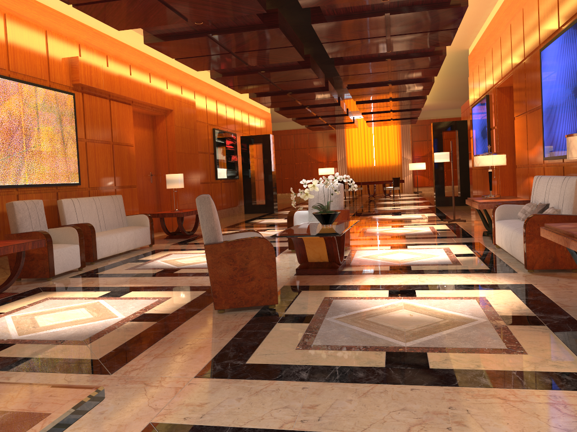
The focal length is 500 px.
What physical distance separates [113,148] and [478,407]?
8.07m

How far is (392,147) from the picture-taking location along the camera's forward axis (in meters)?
26.2

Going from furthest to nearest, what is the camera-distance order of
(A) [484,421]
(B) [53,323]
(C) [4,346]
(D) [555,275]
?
(D) [555,275]
(B) [53,323]
(C) [4,346]
(A) [484,421]

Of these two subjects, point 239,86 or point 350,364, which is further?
point 239,86

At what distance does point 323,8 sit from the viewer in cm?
685

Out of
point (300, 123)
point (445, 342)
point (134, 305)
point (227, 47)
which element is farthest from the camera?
point (300, 123)

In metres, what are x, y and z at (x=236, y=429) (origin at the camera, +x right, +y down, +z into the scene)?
(-0.22, 1.00, 2.15)

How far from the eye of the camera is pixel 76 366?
3010 millimetres

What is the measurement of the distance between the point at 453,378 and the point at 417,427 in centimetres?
56

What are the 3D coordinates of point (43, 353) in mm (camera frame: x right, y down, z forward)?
(-1613, 1037, 3282)

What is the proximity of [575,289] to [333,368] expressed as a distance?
2.61 meters

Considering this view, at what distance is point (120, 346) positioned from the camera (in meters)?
3.34

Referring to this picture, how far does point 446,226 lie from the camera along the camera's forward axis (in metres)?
9.40

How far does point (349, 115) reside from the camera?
18.8 m

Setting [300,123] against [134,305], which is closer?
[134,305]

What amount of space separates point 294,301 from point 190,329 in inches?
39.9

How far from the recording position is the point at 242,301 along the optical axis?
13.2 ft

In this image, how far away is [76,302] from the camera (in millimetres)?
4721

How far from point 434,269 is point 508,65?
4.85 m

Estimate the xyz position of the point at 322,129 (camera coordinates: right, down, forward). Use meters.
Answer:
(1.56, -3.11, 23.18)

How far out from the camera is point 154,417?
2.30 metres

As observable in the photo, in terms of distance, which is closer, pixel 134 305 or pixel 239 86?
pixel 134 305

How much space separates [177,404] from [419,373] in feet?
4.11
